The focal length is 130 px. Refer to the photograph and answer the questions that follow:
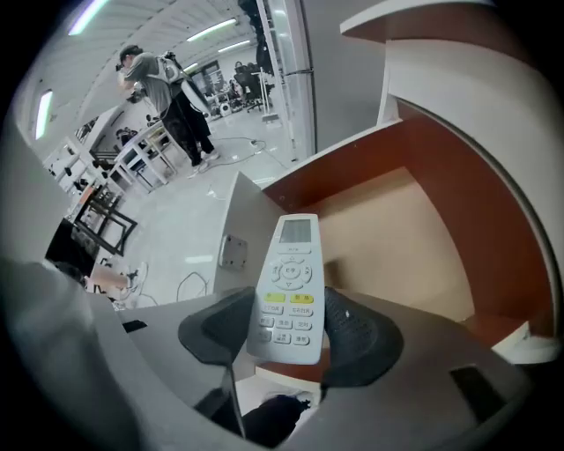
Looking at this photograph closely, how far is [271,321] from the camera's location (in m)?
0.077

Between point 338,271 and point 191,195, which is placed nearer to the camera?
point 338,271

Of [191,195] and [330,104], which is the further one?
[191,195]

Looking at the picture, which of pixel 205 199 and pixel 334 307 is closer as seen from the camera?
pixel 334 307

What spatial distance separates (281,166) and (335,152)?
100.9cm

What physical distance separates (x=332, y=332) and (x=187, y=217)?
4.373 feet

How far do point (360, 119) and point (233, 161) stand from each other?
1288 millimetres

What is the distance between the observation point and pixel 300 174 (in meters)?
0.222

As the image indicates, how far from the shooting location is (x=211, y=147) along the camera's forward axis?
161.1 centimetres

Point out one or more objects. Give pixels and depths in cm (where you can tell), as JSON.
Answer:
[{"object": "person", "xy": [172, 100]}, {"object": "open wooden drawer", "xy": [400, 233], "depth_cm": 16.5}, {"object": "white remote control", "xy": [289, 286], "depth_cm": 9.3}]

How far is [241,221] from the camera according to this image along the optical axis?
7.36 inches

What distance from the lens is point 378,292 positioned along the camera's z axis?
6.01 inches

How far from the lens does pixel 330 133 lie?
499 mm

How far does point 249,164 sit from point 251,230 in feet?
4.046

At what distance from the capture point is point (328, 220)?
0.250 metres

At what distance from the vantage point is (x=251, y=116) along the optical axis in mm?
2277

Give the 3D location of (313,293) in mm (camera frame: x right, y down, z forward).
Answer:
(18, 50, 88)

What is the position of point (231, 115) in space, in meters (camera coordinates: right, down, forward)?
(-1.518, -2.881, 2.798)
